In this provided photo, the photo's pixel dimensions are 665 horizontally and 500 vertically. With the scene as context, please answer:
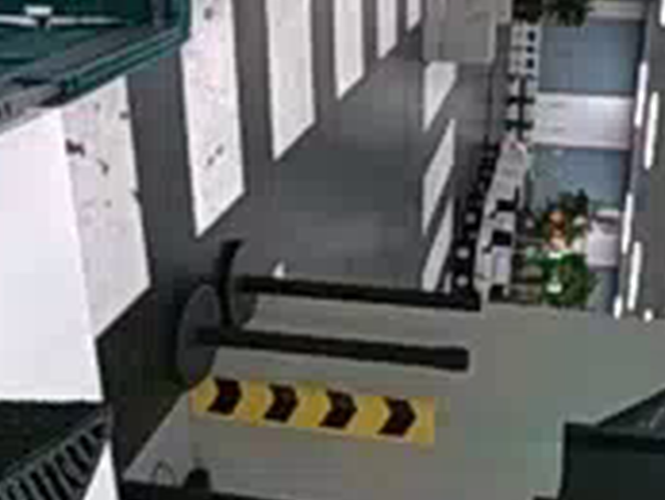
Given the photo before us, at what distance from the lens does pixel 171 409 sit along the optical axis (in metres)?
2.688

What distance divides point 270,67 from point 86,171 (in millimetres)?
1296

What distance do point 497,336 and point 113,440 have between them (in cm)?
138.5

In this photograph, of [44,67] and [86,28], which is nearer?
[44,67]

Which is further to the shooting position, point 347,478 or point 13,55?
point 347,478

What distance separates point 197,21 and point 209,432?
1.327 meters

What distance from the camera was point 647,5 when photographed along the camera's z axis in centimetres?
1301.6

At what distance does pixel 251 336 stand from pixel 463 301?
0.758 m

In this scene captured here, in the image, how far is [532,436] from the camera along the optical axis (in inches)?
99.53

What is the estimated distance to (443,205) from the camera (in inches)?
330.88

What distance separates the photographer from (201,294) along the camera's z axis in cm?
270.5

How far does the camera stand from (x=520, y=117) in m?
14.104

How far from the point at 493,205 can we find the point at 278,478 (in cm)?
800.3

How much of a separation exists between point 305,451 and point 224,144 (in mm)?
1046

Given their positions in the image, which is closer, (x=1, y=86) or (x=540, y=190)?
(x=1, y=86)

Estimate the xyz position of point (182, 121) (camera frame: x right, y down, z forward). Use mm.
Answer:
(-442, -390, 2536)

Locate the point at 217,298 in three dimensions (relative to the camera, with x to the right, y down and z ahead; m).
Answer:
(-0.365, 0.151, 2.790)

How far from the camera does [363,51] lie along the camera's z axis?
454.9 cm

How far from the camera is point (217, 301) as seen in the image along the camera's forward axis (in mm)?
2788

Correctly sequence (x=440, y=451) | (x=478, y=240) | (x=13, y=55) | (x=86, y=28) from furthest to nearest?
(x=478, y=240), (x=440, y=451), (x=86, y=28), (x=13, y=55)

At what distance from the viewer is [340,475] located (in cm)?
275.4

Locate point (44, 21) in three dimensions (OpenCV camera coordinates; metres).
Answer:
(-0.155, -0.125, 0.462)

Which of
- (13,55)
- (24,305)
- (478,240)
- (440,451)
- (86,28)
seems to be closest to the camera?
(13,55)
